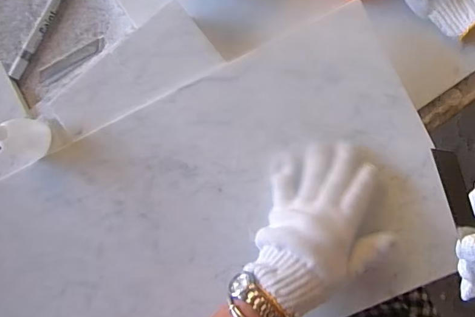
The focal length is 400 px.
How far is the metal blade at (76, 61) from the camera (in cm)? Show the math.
Opposite edges: (39, 80), (104, 42)
Real size ~ 10.4 cm
Apparent size = sqrt((104 - 39)**2 + (80 - 42)**2) = 75 px
Distance = focal length * real size / apparent size = 400 * 10.4 / 75 = 55.5 cm
